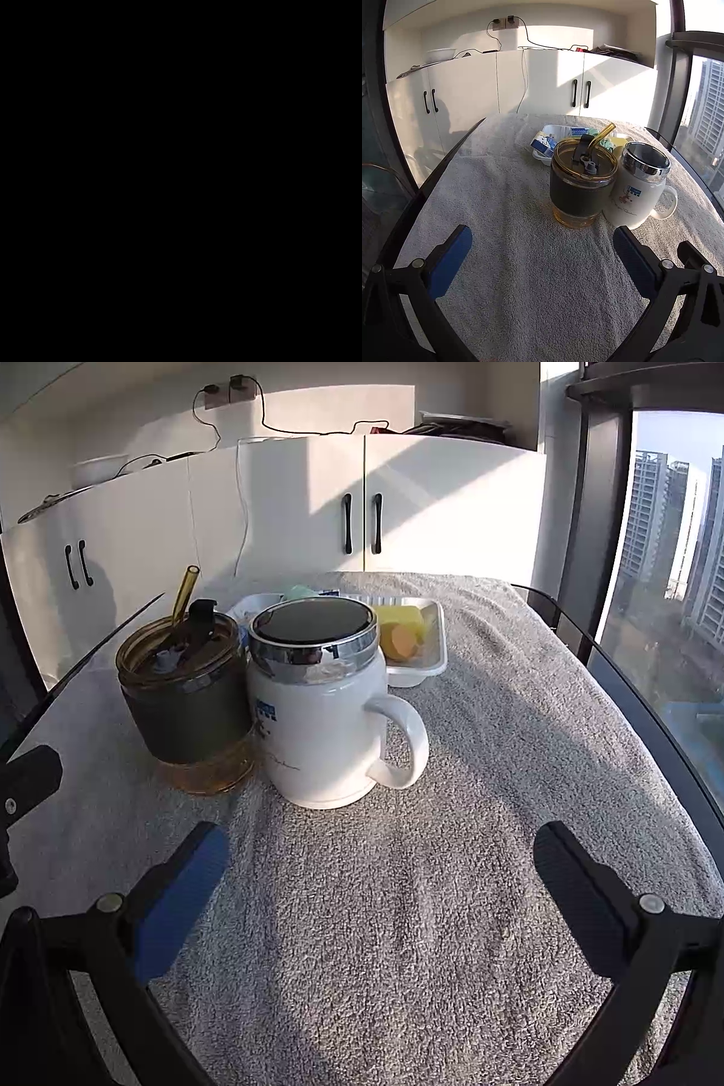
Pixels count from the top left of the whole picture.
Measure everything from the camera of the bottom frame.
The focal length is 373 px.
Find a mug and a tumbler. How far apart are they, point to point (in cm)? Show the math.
Mug: at (318, 717), depth ≈ 19.9 cm
Tumbler: at (190, 692), depth ≈ 19.3 cm
Offset in the image plane ≈ 7.6 cm
Depth offset = 19.9 - 19.3 = 0.6 cm
Distance = √(offset in the image plane² + depth offset²) = √(7.6² + 0.6²) = 7.6 cm
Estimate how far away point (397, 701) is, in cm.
20.4
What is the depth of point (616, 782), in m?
0.257
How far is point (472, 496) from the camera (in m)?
0.660
